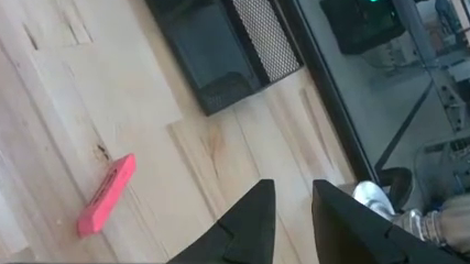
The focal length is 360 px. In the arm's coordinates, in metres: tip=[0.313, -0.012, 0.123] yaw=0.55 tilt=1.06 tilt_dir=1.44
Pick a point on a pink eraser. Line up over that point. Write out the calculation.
Pink eraser: pixel (94, 217)
Spot straight below the gripper: (102, 225)
Gap right in the picture: about -0.005 m
Gap up in the picture: about 0.003 m
Picture right, in the arm's axes = (cos(yaw), sin(yaw)) = (cos(0.55), sin(0.55)) = (0.853, 0.523)
Picture up, in the arm's axes = (-sin(yaw), cos(yaw)) = (-0.523, 0.853)
Move = gap right * picture right + gap up * picture up = -0.005 * (0.853, 0.523) + 0.003 * (-0.523, 0.853) = (-0.006, 0.000) m
Goal = tip + move = (0.313, -0.012) + (-0.006, 0.000) = (0.307, -0.012) m
Distance to move = sqrt((-0.006)^2 + 0.000^2) = 0.006 m
Lined up already (within 0.02 m)? 0.006 < 0.02, so yes
